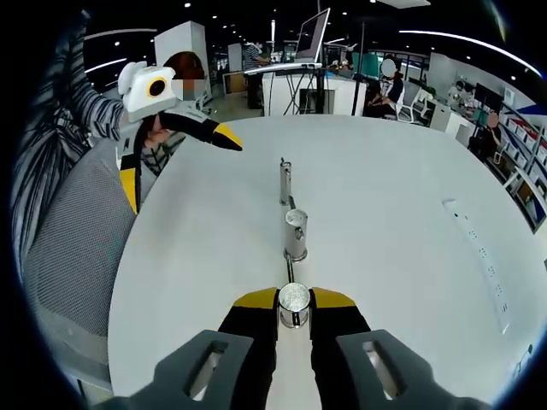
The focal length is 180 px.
<question>depth from camera for the point at (372, 188)
Answer in centimeters.</question>
<answer>Maybe 27.7 centimeters.</answer>
<question>How far into the scene is the point at (420, 177), counting from the camera? Answer in centimeters.</question>
<answer>The point at (420, 177) sits about 30.4 centimeters away.</answer>
<question>Roughly how much farther back than the point at (246, 179) is the point at (273, 129)? Answer in centimeters.</question>
<answer>Estimated 15.1 centimeters.</answer>
